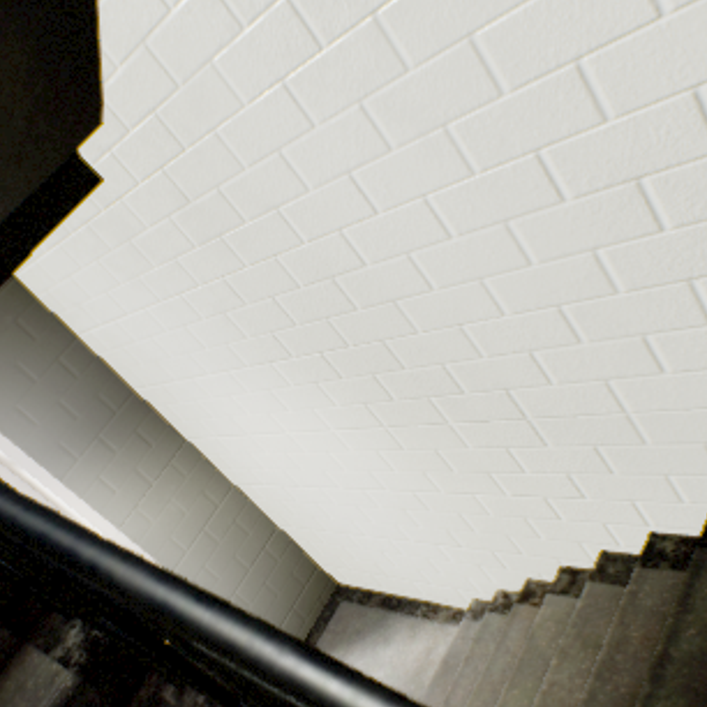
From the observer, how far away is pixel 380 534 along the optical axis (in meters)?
4.52

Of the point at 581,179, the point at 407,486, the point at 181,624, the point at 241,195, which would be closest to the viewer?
the point at 181,624

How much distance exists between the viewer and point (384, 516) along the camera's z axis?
14.0 feet

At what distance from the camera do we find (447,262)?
2508 mm

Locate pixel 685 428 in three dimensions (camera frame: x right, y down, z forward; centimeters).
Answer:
(108, 27, 252)

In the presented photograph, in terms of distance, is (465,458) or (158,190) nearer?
(158,190)

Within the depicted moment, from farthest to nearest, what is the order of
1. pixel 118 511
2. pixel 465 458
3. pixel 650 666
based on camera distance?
pixel 118 511, pixel 465 458, pixel 650 666

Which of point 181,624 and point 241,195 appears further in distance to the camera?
point 241,195

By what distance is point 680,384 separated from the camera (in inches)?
94.0

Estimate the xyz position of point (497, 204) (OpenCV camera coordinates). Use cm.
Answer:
(40, -41, 224)

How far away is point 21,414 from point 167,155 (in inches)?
88.5

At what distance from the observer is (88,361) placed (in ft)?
15.2

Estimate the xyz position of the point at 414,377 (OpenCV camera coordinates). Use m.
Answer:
(0.24, 0.12, 3.08)

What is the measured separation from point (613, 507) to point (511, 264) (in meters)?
1.26

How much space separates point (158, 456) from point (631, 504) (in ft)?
10.0

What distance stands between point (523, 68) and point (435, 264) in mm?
749

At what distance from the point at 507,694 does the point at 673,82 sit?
2583 millimetres

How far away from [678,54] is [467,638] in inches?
136

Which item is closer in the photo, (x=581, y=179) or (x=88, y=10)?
(x=581, y=179)

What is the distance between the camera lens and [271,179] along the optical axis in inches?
104

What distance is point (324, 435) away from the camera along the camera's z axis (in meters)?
3.89

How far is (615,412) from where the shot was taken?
2627 millimetres

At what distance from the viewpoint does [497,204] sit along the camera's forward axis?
224 cm
